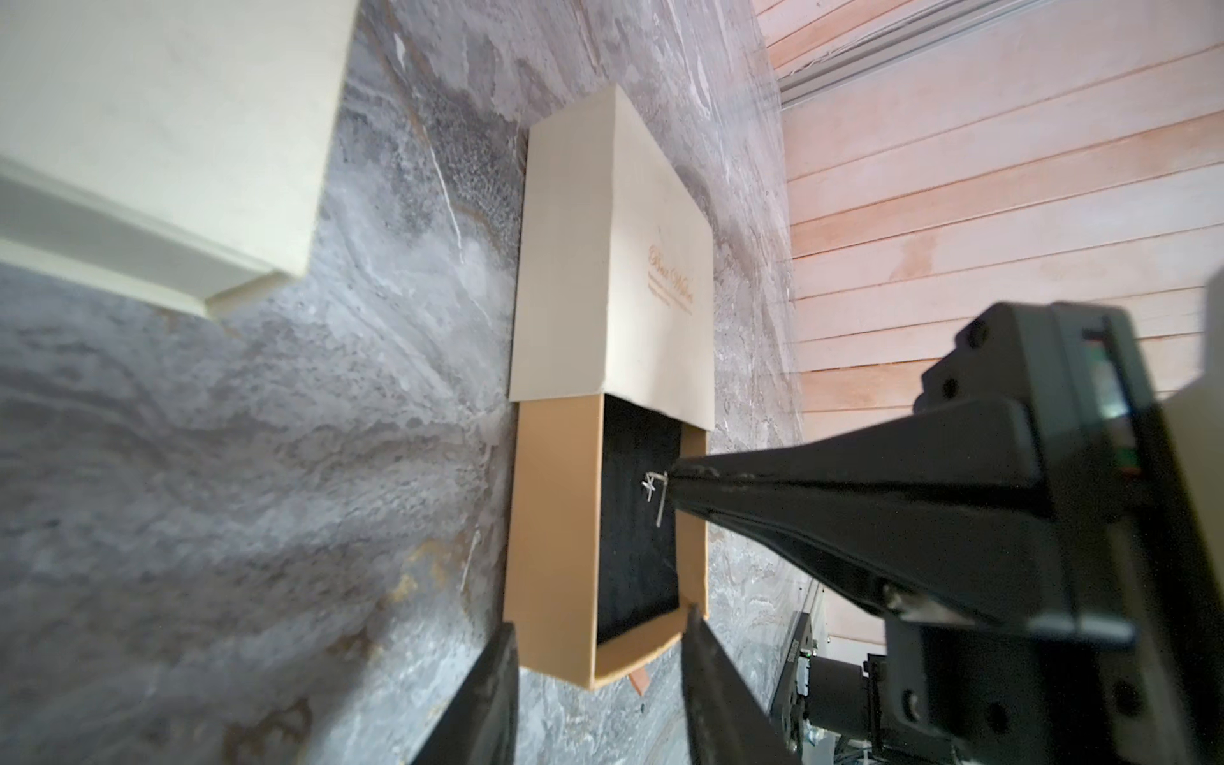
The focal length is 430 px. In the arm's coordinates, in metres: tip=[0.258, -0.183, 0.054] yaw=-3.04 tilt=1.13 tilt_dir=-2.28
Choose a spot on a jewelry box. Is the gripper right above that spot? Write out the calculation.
Jewelry box: at (616, 266)
Where the gripper would land: (477, 607)
Offset right in the image ~ 0.008 m
Offset up in the image ~ 0.087 m
Image right, in the arm's axes = (cos(yaw), sin(yaw)) = (cos(-3.04), sin(-3.04)) = (-0.995, -0.101)
Image up, in the arm's axes = (-sin(yaw), cos(yaw)) = (0.101, -0.995)
Move = offset right * image right + offset up * image up = 0.008 * (-0.995, -0.101) + 0.087 * (0.101, -0.995) = (0.001, -0.087) m
Goal = tip + move = (0.258, -0.183) + (0.001, -0.087) = (0.259, -0.270) m
Length of the move = sqrt(0.001**2 + (-0.087)**2) = 0.087 m
Lined up (within 0.02 m)? 0.087 >= 0.02, so no
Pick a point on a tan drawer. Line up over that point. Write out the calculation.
Tan drawer: at (553, 530)
Where the gripper would land: (477, 607)
Offset right in the image ~ 0.007 m
Offset up in the image ~ 0.019 m
Image right, in the arm's axes = (cos(yaw), sin(yaw)) = (cos(-3.04), sin(-3.04)) = (-0.995, -0.101)
Image up, in the arm's axes = (-sin(yaw), cos(yaw)) = (0.101, -0.995)
Move = offset right * image right + offset up * image up = 0.007 * (-0.995, -0.101) + 0.019 * (0.101, -0.995) = (-0.005, -0.020) m
Goal = tip + move = (0.258, -0.183) + (-0.005, -0.020) = (0.253, -0.203) m
Length of the move = sqrt((-0.005)**2 + (-0.020)**2) = 0.021 m
Lined up to begin with (within 0.02 m)? 0.021 >= 0.02, so no
